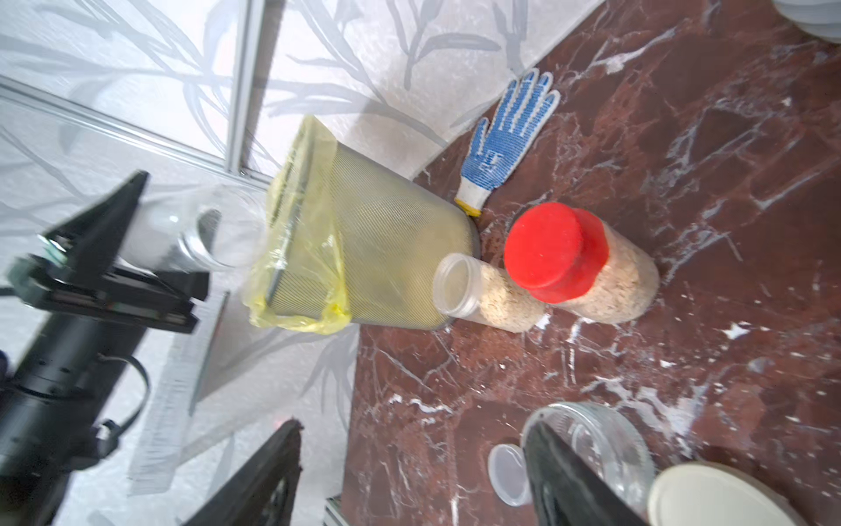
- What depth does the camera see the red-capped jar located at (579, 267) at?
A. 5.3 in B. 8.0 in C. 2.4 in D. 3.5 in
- B
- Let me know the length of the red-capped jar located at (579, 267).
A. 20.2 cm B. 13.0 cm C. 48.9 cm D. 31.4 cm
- B
